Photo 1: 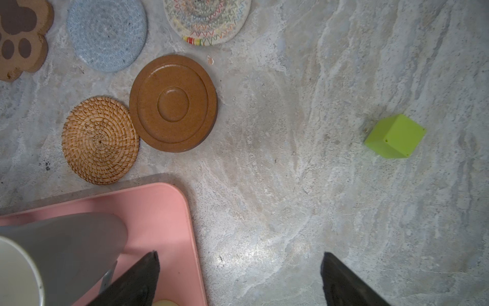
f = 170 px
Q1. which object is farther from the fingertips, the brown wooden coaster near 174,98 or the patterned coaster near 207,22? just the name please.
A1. patterned coaster

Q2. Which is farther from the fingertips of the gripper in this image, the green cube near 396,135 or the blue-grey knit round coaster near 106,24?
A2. blue-grey knit round coaster

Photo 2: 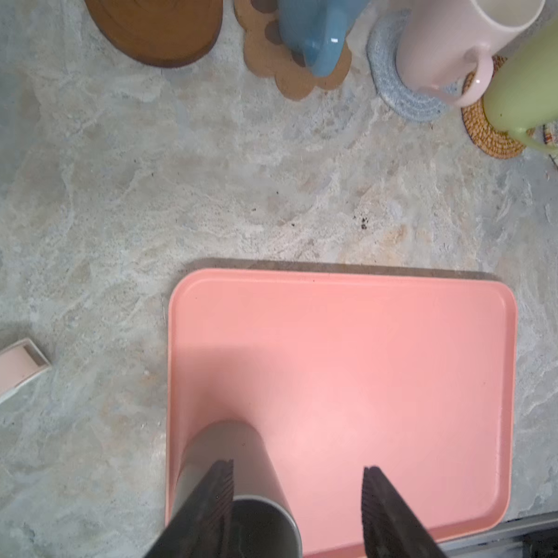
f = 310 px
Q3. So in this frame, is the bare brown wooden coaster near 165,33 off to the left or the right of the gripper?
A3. left

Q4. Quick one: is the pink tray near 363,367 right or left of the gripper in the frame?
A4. right

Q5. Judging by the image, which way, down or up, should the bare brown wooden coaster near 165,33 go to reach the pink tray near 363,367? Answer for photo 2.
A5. down

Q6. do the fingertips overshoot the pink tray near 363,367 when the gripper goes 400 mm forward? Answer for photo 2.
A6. yes

